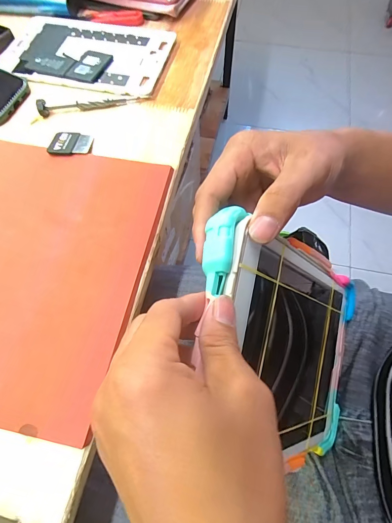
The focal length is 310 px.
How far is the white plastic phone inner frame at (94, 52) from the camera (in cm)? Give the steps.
Edge pixels: (23, 50), (163, 67)
Real span across the line of sight ≈ 17.8 cm
Span in the image = √((163 − 23)² + (67 − 50)²) = 141 px
Distance = focal length × real span ÷ span in the image = 310 × 17.8 ÷ 141 = 39.1 cm
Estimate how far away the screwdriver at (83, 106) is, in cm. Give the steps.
Edge pixels: (35, 101), (143, 99)
Real span across the line of sight ≈ 12.0 cm
Span in the image = √((143 − 35)² + (101 − 99)²) = 108 px
Distance = focal length × real span ÷ span in the image = 310 × 12.0 ÷ 108 = 34.4 cm
